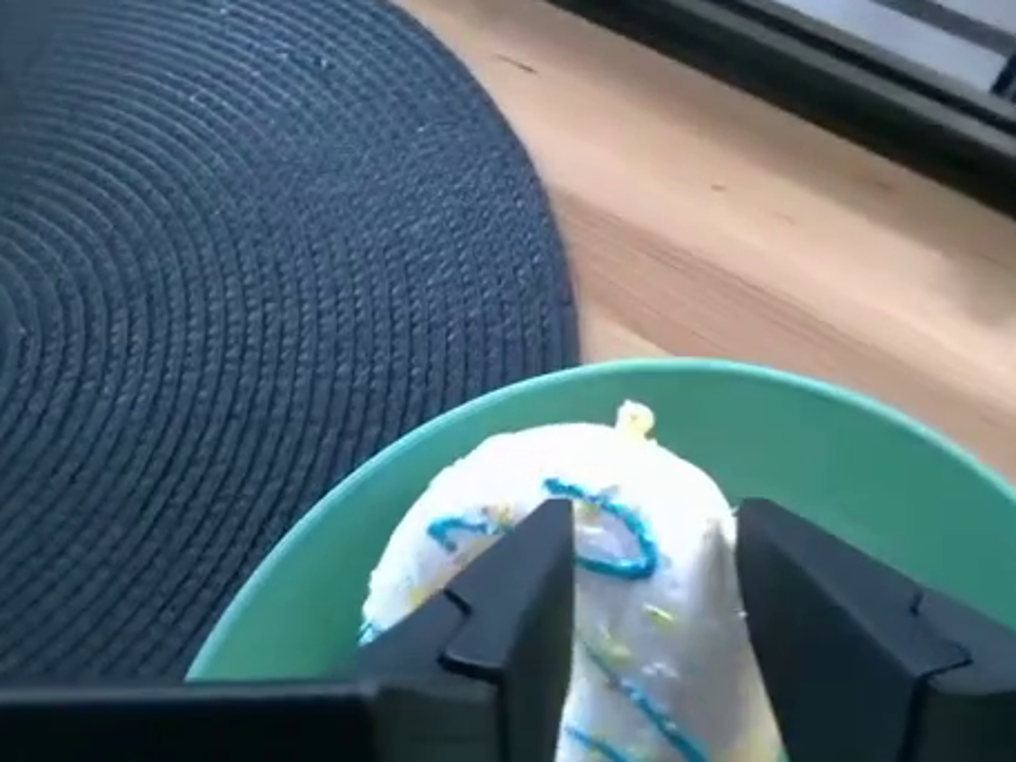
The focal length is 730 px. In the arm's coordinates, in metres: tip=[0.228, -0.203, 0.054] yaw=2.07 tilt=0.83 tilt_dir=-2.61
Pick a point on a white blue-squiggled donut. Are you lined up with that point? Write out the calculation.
White blue-squiggled donut: pixel (620, 560)
Going straight down, the gripper lands at: (670, 526)
Gap right in the picture: about -0.008 m
Gap up in the picture: about -0.006 m
Picture right, in the arm's axes = (cos(yaw), sin(yaw)) = (cos(2.07), sin(2.07)) = (-0.479, 0.878)
Picture up, in the arm's axes = (-sin(yaw), cos(yaw)) = (-0.878, -0.479)
Move = gap right * picture right + gap up * picture up = -0.008 * (-0.479, 0.878) + (-0.006) * (-0.878, -0.479) = (0.009, -0.004) m
Goal = tip + move = (0.228, -0.203) + (0.009, -0.004) = (0.237, -0.207) m
Distance to move = sqrt(0.009^2 + (-0.004)^2) = 0.010 m
Lined up (within 0.02 m)? 0.010 < 0.02, so yes
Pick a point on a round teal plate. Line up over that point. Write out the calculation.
Round teal plate: pixel (921, 502)
Going straight down, the gripper lands at: (670, 526)
Gap right in the picture: about 0.063 m
Gap up in the picture: about 0.023 m
Picture right, in the arm's axes = (cos(yaw), sin(yaw)) = (cos(2.07), sin(2.07)) = (-0.479, 0.878)
Picture up, in the arm's axes = (-sin(yaw), cos(yaw)) = (-0.878, -0.479)
Move = gap right * picture right + gap up * picture up = 0.063 * (-0.479, 0.878) + 0.023 * (-0.878, -0.479) = (-0.050, 0.044) m
Goal = tip + move = (0.228, -0.203) + (-0.050, 0.044) = (0.178, -0.159) m
Distance to move = sqrt((-0.050)^2 + 0.044^2) = 0.067 m
Lined up to begin with (within 0.02 m)? 0.067 >= 0.02, so no
